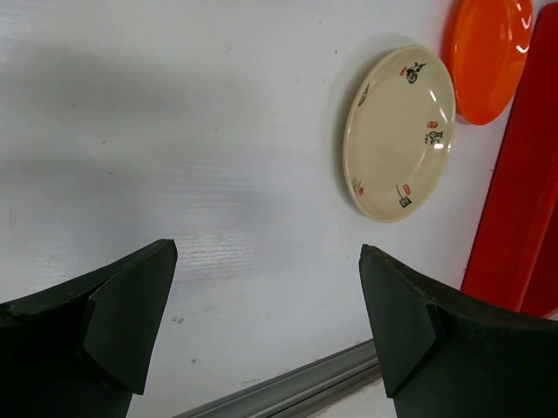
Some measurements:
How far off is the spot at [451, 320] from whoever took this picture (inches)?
In this image, the depth of the spot at [451, 320] is roughly 2.8 in.
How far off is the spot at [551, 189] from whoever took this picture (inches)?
In this image, the depth of the spot at [551, 189] is roughly 15.5 in.
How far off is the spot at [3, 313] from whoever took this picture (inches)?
In this image, the depth of the spot at [3, 313] is roughly 2.7 in.
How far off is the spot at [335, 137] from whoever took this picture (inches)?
In this image, the depth of the spot at [335, 137] is roughly 10.7 in.
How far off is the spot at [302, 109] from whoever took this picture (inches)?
In this image, the depth of the spot at [302, 109] is roughly 9.7 in.
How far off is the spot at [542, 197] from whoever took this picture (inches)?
In this image, the depth of the spot at [542, 197] is roughly 15.7 in.
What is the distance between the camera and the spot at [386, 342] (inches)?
Relative to the camera, the spot at [386, 342] sits at a depth of 4.4 in.
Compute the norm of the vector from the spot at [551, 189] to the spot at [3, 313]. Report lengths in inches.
The distance of the spot at [551, 189] from the spot at [3, 313] is about 19.5 in.
